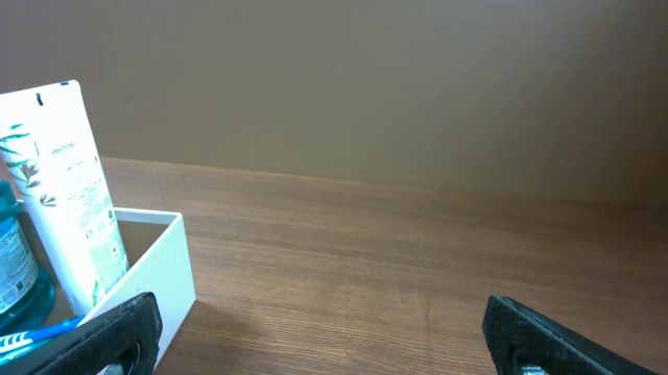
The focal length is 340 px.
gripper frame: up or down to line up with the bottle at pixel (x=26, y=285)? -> Shift down.
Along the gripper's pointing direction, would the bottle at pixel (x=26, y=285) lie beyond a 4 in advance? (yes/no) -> yes
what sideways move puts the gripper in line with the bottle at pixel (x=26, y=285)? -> Estimate: 25.9 cm to the left.
